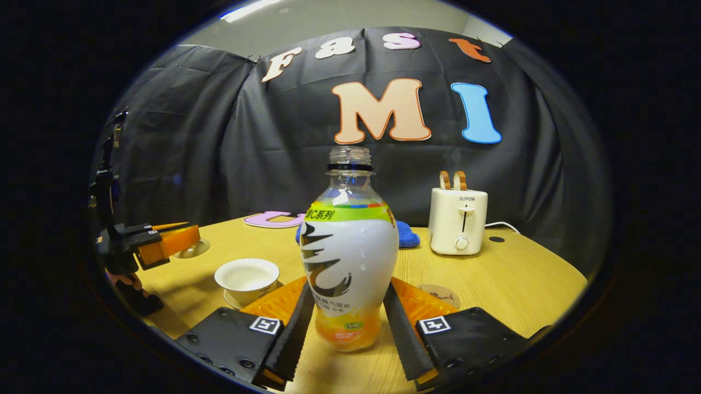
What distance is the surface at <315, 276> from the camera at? About 95 mm.
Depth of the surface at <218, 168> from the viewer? About 887 mm.
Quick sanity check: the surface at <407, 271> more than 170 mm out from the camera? Yes.
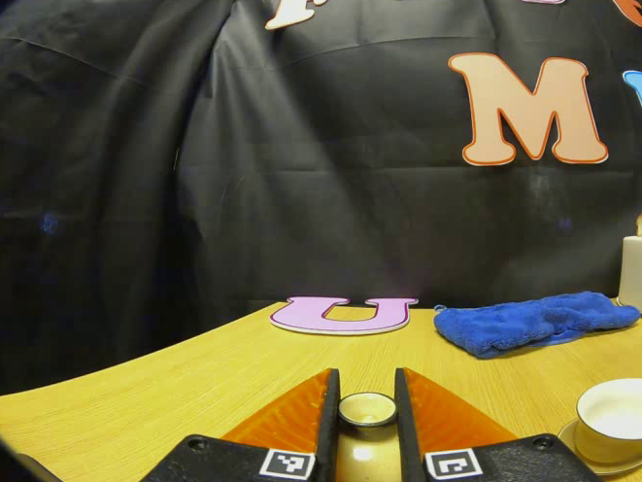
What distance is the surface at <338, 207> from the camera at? About 815 mm.
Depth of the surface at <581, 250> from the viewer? About 568 mm.
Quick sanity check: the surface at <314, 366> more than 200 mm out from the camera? Yes.
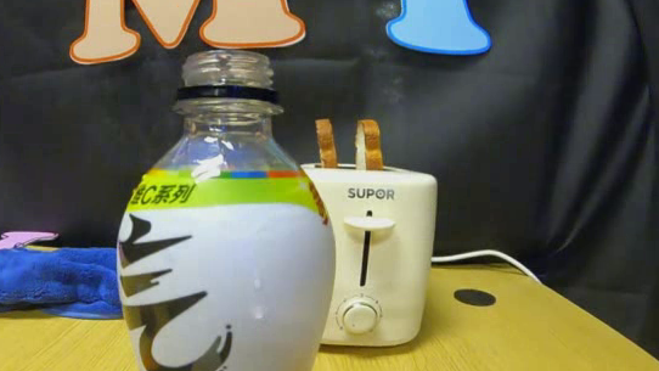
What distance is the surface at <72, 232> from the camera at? About 664 mm.
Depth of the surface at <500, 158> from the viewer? About 715 mm.
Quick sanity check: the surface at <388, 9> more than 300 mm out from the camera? Yes.
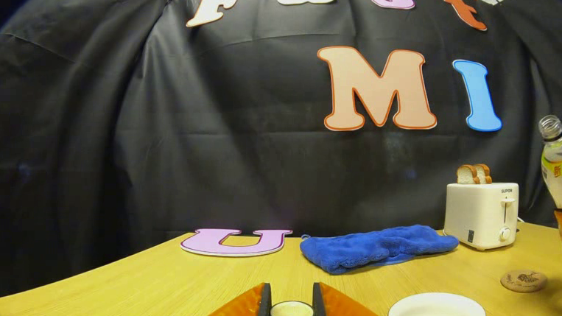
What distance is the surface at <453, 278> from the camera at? About 275 mm.
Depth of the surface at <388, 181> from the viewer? About 720 mm.
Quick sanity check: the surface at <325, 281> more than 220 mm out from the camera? Yes.
